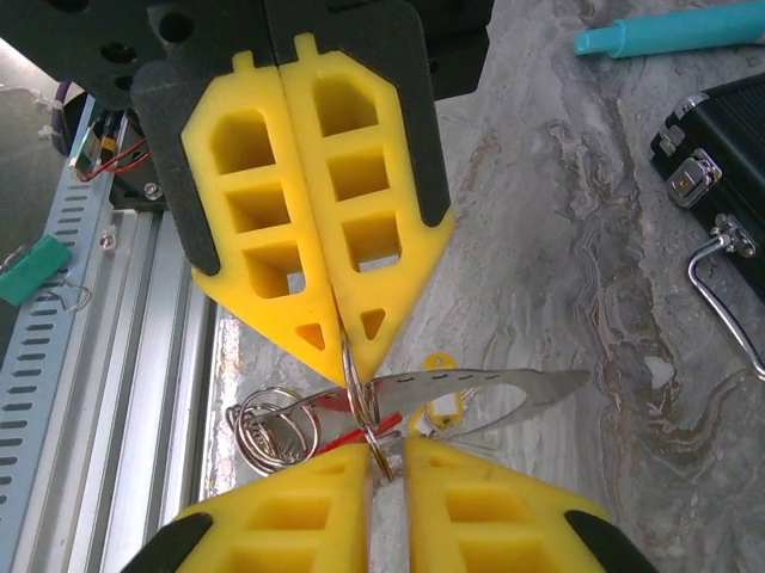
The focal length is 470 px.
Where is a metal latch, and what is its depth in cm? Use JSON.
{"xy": [697, 173], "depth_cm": 32.5}
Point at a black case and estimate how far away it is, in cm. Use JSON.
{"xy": [708, 146], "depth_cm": 31.9}
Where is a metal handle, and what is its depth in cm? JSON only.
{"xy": [721, 241], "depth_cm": 31.6}
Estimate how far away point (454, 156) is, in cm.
38.5
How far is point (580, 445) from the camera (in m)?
0.283
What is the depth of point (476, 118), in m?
0.404
